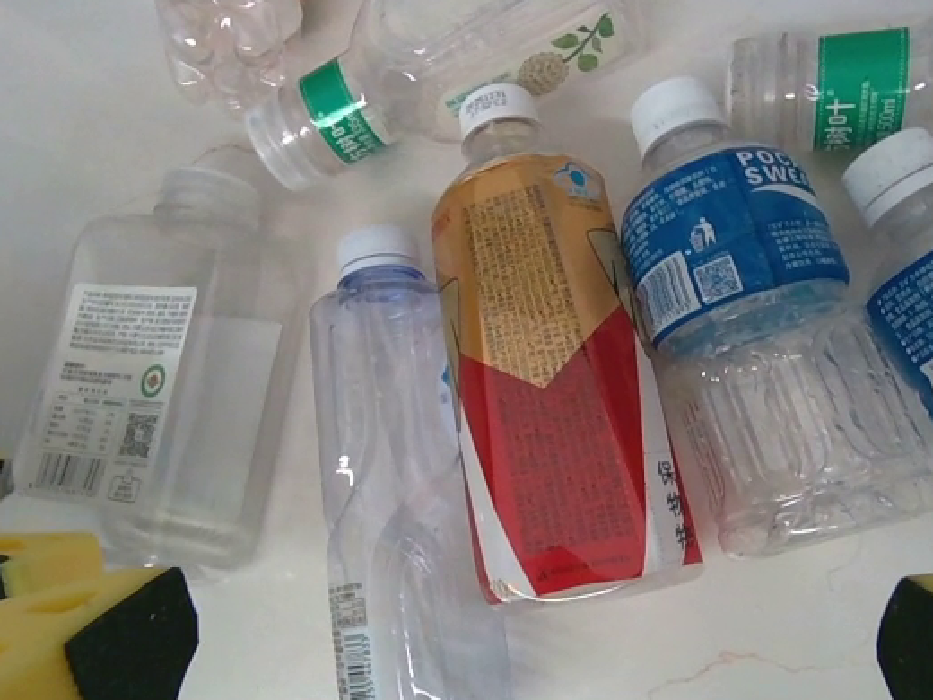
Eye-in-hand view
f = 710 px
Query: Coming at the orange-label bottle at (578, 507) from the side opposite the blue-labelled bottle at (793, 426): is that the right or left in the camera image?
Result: left
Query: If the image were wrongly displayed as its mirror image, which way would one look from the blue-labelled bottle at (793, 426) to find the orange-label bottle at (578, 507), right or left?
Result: right
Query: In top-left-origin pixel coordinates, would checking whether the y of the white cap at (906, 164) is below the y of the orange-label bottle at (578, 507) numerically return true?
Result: yes
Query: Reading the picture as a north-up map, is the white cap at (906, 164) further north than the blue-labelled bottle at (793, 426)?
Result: yes
